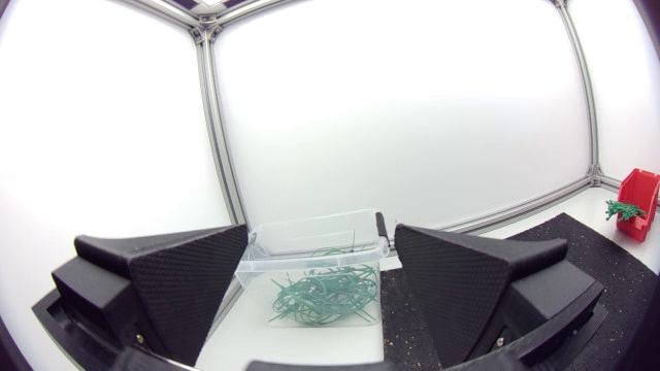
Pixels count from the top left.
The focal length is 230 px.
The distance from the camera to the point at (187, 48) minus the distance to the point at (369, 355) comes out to 24.4 centimeters.
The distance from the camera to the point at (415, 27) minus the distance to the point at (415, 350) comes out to 25.8 centimeters.
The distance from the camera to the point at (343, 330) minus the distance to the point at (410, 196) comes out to -23.8 centimeters.
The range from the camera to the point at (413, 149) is 57.0 centimeters.
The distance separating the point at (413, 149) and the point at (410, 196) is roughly 12.4 centimeters.
